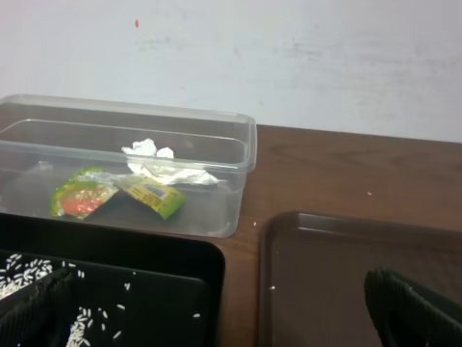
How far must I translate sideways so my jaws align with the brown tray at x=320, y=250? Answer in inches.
That's 4.3 in right.
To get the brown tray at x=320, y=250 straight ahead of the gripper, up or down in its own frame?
It's down in the gripper's frame.
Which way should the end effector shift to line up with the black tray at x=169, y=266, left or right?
Easy: left.
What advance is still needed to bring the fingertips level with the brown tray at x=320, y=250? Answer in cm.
The brown tray at x=320, y=250 is 19.5 cm ahead.
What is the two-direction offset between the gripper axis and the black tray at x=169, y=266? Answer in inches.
It's 1.8 in left and 5.2 in down.
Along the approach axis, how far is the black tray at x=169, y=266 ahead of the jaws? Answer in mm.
Around 153 mm forward.
